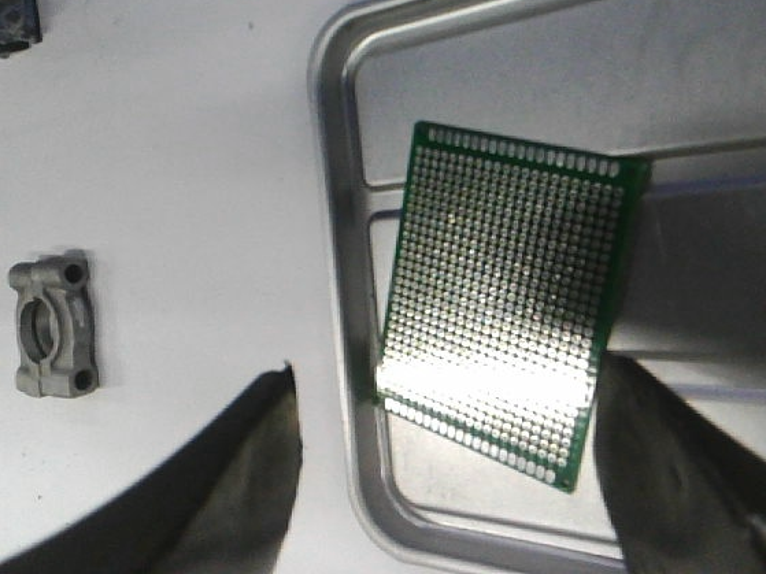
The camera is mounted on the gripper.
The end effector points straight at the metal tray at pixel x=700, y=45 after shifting 5.2 cm to the right and 5.7 cm up.
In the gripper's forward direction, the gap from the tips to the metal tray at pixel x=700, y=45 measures 4.6 cm.
